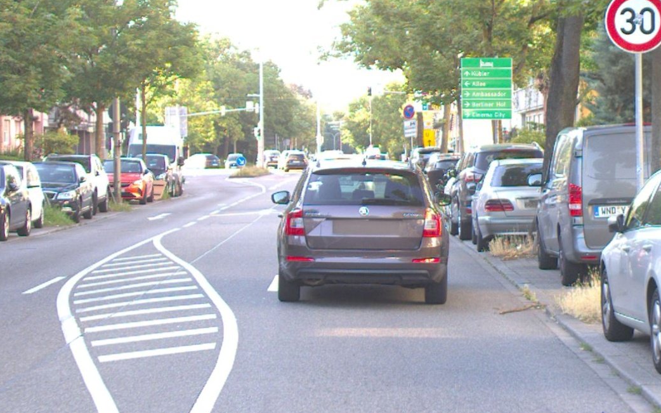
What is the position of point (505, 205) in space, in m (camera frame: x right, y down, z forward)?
(2.61, 0.00, 32.35)

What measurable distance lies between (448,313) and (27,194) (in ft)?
67.6

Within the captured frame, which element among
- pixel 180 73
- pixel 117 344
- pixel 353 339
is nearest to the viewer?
pixel 117 344

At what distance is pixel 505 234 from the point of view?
3275cm

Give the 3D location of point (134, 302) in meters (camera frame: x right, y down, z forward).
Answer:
(-1.94, 0.95, 21.60)

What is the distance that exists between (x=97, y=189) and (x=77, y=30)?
4.50 m

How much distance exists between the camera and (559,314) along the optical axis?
20.9 meters

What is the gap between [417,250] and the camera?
20882 millimetres

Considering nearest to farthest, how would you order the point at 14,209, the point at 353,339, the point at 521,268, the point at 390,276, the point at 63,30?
the point at 353,339 < the point at 390,276 < the point at 521,268 < the point at 14,209 < the point at 63,30

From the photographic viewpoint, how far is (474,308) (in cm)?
2170

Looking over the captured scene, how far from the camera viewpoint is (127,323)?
1899 cm

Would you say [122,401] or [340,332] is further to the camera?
[340,332]

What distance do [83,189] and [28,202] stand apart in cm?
1167

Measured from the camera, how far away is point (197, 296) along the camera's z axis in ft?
74.2

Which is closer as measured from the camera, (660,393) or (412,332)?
(660,393)

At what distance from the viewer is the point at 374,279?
20942mm

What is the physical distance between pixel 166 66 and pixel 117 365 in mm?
46969

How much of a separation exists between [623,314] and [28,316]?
5712 mm

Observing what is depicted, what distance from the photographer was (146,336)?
57.8 ft

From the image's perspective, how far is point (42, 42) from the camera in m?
50.5

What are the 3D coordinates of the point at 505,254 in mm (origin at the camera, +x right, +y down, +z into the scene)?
(2549, 690, 31522)

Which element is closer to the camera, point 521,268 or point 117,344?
point 117,344

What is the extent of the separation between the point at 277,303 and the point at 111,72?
4058 cm
